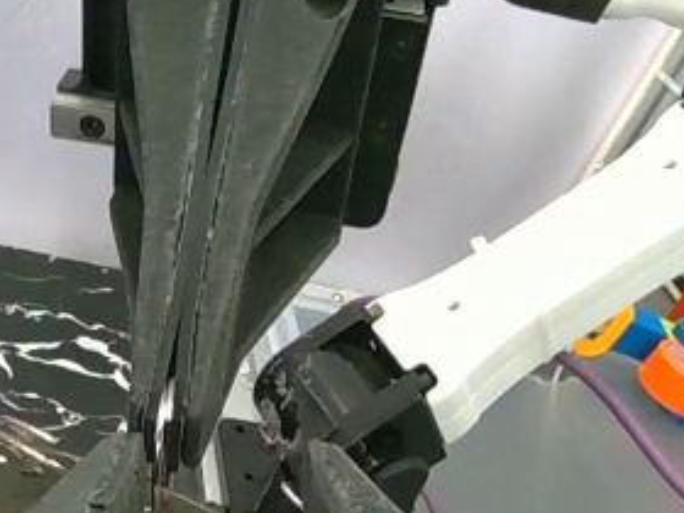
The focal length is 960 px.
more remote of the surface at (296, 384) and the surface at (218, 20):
the surface at (296, 384)
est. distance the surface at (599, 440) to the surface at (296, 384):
38.6 cm
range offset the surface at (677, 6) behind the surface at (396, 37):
16.0 cm
